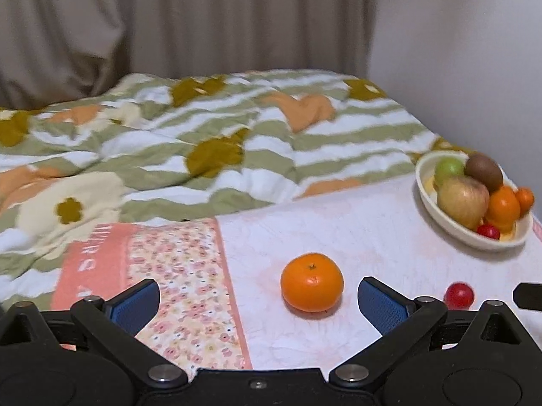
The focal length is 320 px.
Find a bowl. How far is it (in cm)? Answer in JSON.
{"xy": [468, 239], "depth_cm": 31.9}
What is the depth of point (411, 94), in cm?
112.7
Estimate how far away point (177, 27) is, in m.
1.158
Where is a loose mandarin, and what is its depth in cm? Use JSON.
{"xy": [311, 281], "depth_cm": 26.9}
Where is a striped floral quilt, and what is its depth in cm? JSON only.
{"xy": [175, 151], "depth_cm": 78.7}
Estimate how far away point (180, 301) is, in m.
0.296
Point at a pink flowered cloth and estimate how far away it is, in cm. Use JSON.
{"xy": [183, 274], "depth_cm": 32.0}
